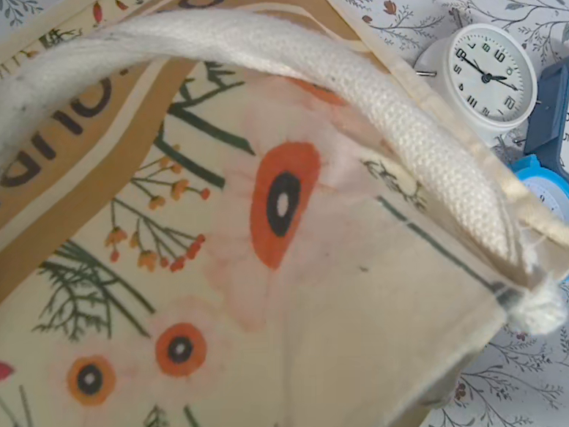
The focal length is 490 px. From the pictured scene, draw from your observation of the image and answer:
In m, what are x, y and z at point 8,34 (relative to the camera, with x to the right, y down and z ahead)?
(-0.202, -0.124, 0.362)

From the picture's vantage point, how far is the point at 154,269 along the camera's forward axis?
17.1 cm

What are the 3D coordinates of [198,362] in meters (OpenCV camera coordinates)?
(-0.027, 0.043, 0.157)

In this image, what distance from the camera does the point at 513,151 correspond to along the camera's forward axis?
0.491 metres

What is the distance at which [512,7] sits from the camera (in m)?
0.521

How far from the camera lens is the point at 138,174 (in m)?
0.185

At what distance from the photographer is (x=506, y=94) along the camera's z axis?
0.445 meters

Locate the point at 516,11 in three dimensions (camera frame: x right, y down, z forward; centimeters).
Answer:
(25.6, -21.1, 52.2)

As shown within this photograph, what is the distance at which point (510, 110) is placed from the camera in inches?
17.46

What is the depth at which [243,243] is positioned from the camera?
170 millimetres

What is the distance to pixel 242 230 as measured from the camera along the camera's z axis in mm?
172

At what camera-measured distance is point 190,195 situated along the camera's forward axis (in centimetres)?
18.1

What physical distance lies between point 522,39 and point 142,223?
0.494m
